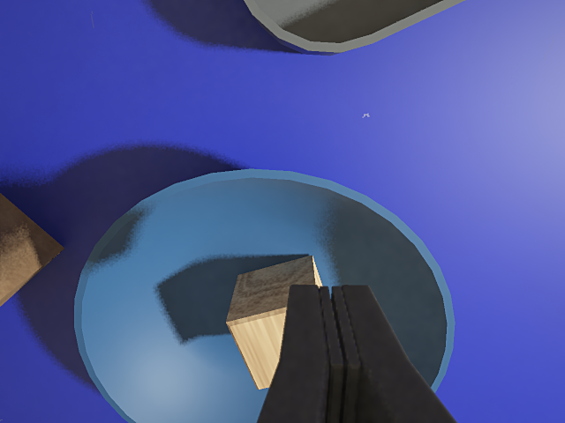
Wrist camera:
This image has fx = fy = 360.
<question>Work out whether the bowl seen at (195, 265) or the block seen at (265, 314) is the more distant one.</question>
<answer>The bowl lies farther out.</answer>
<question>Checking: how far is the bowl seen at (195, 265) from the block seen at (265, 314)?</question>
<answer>approx 5.0 centimeters</answer>
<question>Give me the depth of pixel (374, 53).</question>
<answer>The camera is 13.7 centimeters from pixel (374, 53).</answer>
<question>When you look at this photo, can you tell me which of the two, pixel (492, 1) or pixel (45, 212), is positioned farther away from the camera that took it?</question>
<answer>Pixel (45, 212), by depth.</answer>
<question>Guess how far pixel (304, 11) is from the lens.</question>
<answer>Roughly 12.9 centimeters from the viewpoint.</answer>
